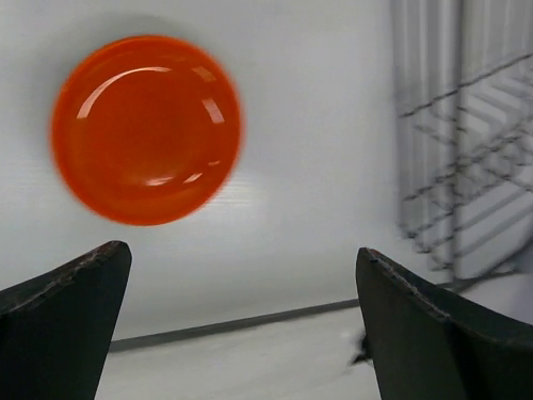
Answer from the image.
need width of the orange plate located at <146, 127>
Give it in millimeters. 146 mm
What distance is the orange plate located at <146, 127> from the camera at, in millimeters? 332 mm
